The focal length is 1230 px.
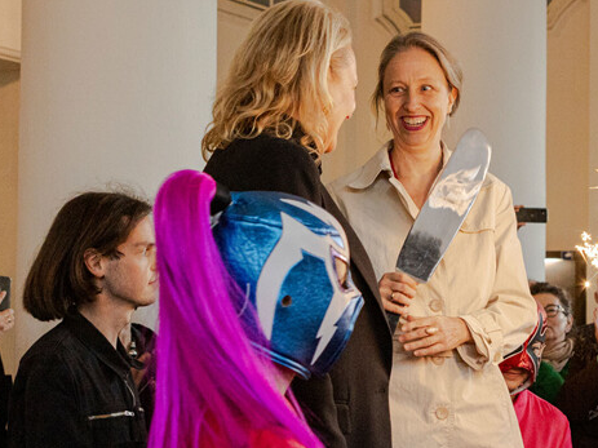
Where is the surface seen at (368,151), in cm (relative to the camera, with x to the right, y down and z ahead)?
(57, -59, 995)

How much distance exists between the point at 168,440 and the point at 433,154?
4.52 ft

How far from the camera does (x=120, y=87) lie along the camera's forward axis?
385 cm

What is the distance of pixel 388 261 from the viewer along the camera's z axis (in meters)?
2.77

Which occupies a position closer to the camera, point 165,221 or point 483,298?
point 165,221

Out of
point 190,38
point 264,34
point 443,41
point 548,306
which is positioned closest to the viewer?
point 264,34

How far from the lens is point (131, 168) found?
3861mm

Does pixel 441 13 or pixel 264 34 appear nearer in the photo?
pixel 264 34

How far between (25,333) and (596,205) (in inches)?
225

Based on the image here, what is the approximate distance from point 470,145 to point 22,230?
175 cm

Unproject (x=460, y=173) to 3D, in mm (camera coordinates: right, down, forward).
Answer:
(360, -112, 2718)

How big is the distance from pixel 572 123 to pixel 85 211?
703 cm

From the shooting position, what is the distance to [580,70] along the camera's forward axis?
924 centimetres

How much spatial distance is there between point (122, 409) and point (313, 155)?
77 cm

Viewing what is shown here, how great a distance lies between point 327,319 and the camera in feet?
5.35

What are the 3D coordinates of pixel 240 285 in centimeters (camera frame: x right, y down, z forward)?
(-7, 8, 160)

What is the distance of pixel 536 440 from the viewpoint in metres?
3.59

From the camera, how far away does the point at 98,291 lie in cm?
274

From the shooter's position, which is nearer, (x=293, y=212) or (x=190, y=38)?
(x=293, y=212)

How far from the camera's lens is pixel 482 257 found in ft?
9.11

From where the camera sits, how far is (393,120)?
9.19 ft

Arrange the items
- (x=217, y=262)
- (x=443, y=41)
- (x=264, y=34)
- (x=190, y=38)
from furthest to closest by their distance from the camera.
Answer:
(x=443, y=41) → (x=190, y=38) → (x=264, y=34) → (x=217, y=262)

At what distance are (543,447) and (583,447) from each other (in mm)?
1309
